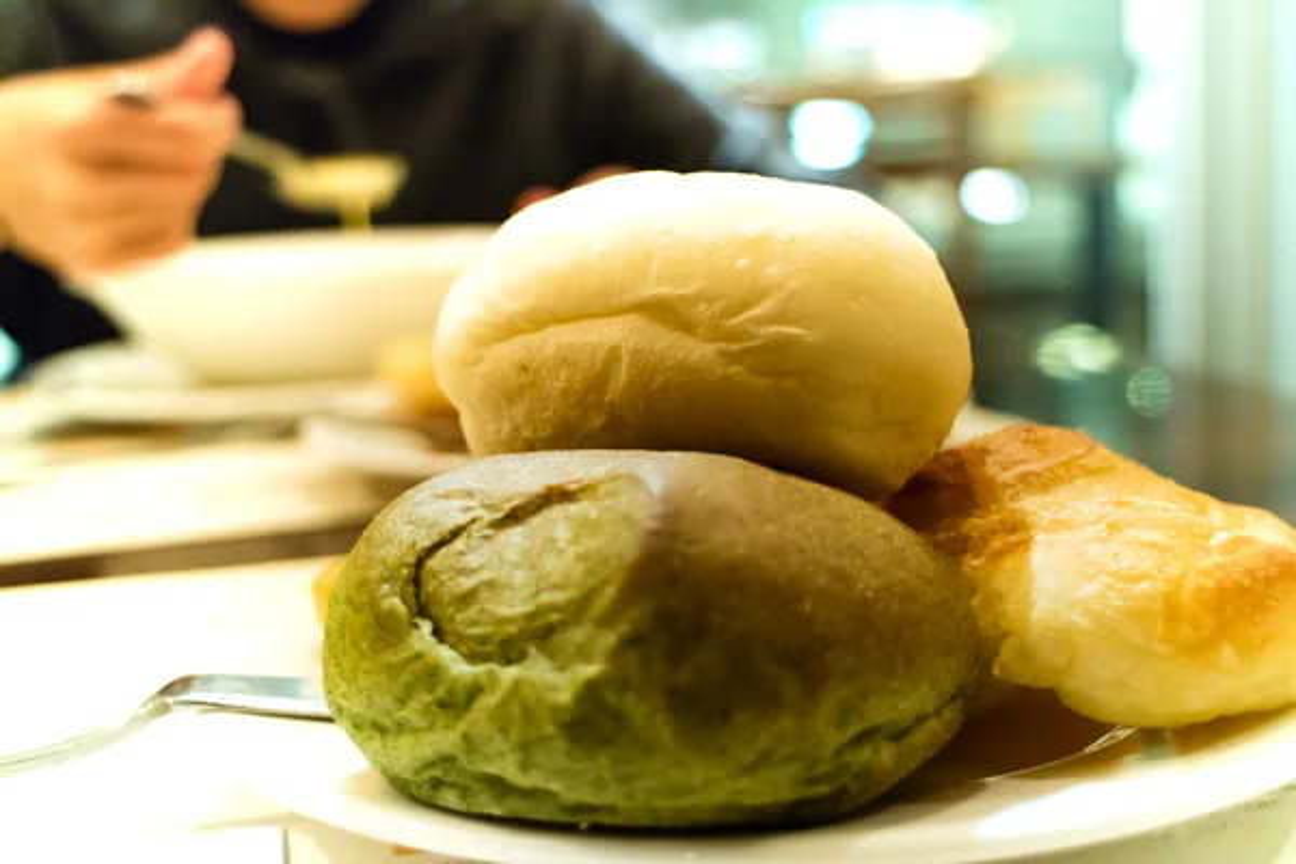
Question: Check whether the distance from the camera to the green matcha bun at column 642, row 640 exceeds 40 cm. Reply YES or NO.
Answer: NO

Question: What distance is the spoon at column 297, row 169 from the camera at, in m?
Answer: ~0.724 m

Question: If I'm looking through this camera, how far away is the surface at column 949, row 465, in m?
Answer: ~0.279 m

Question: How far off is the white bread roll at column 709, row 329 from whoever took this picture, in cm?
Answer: ~26.1 cm

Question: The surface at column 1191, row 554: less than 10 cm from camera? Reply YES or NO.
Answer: NO

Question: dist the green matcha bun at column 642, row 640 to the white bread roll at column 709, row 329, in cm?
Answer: ~4.9 cm

